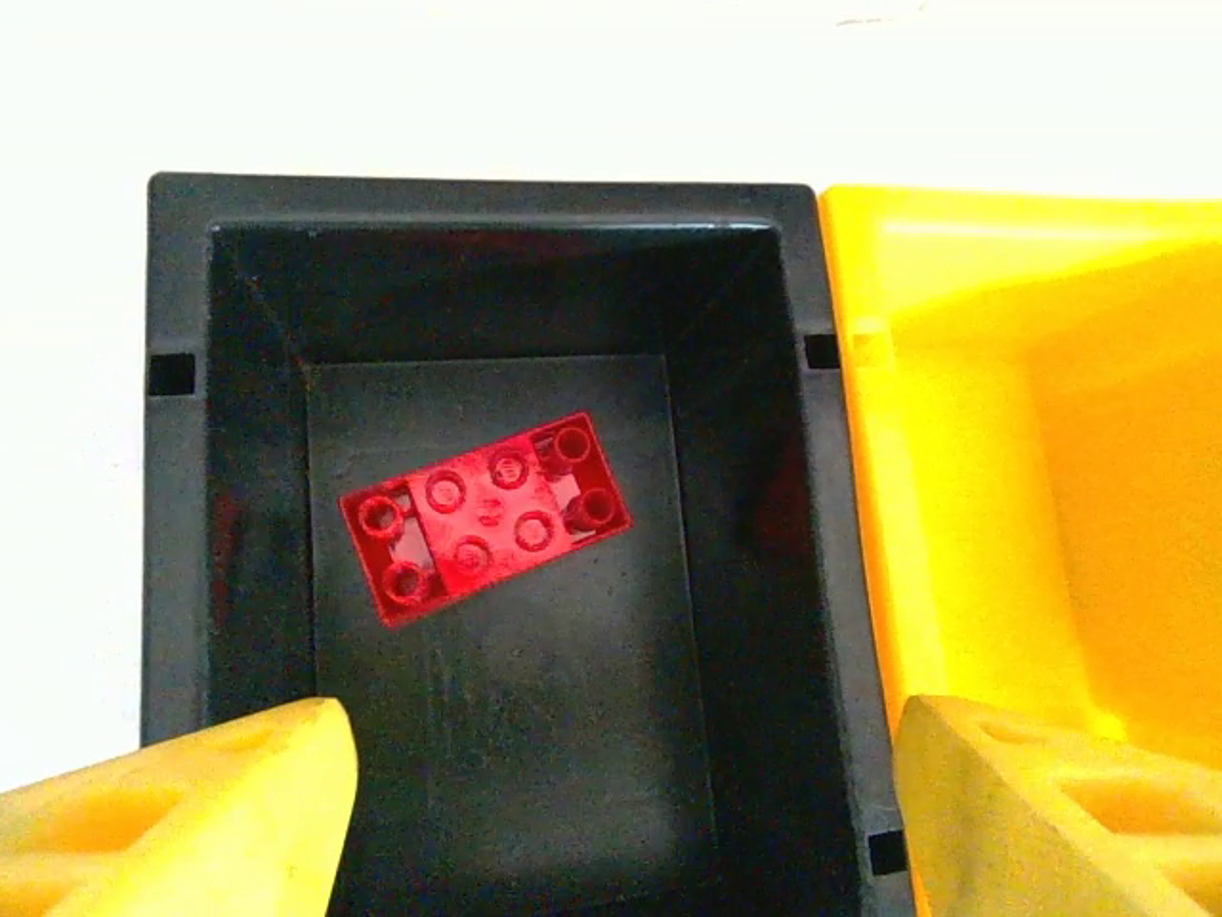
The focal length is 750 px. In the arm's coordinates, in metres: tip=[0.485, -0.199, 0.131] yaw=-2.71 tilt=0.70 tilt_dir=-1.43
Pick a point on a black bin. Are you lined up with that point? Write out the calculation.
Black bin: pixel (182, 478)
Going straight down, the gripper lands at: (529, 678)
Error right in the image ≈ -0.063 m
Error up in the image ≈ 0.036 m
Image right, in the arm's axes = (cos(yaw), sin(yaw)) = (cos(-2.71), sin(-2.71)) = (-0.908, -0.418)
Image up, in the arm's axes = (-sin(yaw), cos(yaw)) = (0.418, -0.908)
Move = error right × image right + error up × image up = -0.063 × (-0.908, -0.418) + 0.036 × (0.418, -0.908) = (0.072, -0.006) m
Goal = tip + move = (0.485, -0.199) + (0.072, -0.006) = (0.557, -0.205) m
Distance to move = √(0.072² + (-0.006)²) = 0.072 m
Lined up (within 0.02 m)? 0.072 ≥ 0.02, so no
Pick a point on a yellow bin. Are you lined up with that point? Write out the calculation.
Yellow bin: pixel (1032, 478)
Going straight down, the gripper lands at: (529, 678)
Error right in the image ≈ 0.154 m
Error up in the image ≈ 0.056 m
Image right, in the arm's axes = (cos(yaw), sin(yaw)) = (cos(-2.71), sin(-2.71)) = (-0.908, -0.418)
Image up, in the arm's axes = (-sin(yaw), cos(yaw)) = (0.418, -0.908)
Move = error right × image right + error up × image up = 0.154 × (-0.908, -0.418) + 0.056 × (0.418, -0.908) = (-0.116, -0.115) m
Goal = tip + move = (0.485, -0.199) + (-0.116, -0.115) = (0.369, -0.314) m
Distance to move = √((-0.116)² + (-0.115)²) = 0.163 m
Lined up (within 0.02 m)? 0.163 ≥ 0.02, so no
